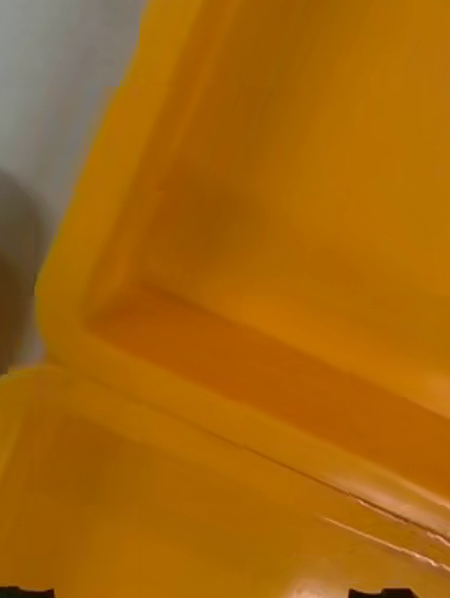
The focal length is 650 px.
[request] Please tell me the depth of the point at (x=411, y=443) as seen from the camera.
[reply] 10.2 inches
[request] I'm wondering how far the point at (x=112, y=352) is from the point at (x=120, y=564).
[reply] 6.2 inches
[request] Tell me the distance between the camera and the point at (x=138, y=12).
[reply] 10.0 inches
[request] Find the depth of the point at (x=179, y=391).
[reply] 9.0 inches
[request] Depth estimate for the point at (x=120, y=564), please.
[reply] 12.9 inches
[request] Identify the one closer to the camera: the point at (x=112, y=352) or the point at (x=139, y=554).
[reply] the point at (x=112, y=352)
